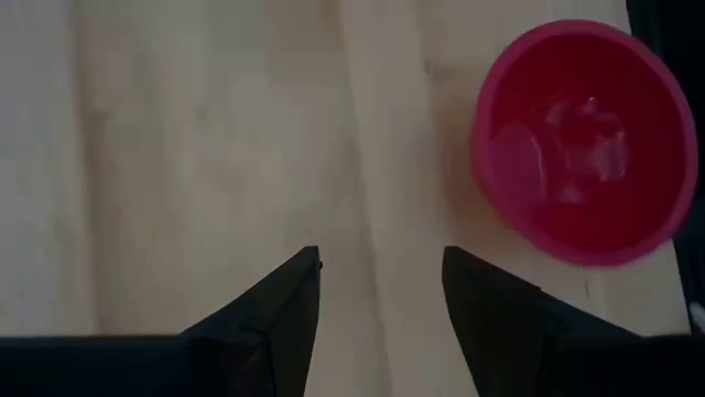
The distance between the lens and the small magenta pink bowl seen at <583, 141> is 208 mm.
The distance between the lens and the spot at <430, 65> is 219 mm.
The distance between the lens and the spot at <114, 174> is 179 mm.
The distance between the lens and the spot at <468, 186> is 216 mm.
The distance between the lens and the spot at <100, 204> is 177 mm.
The distance between the lens and the spot at <637, 226> is 180 mm.
Of the spot at <229, 86> and the spot at <519, 300>, the one with the larger depth is the spot at <229, 86>.
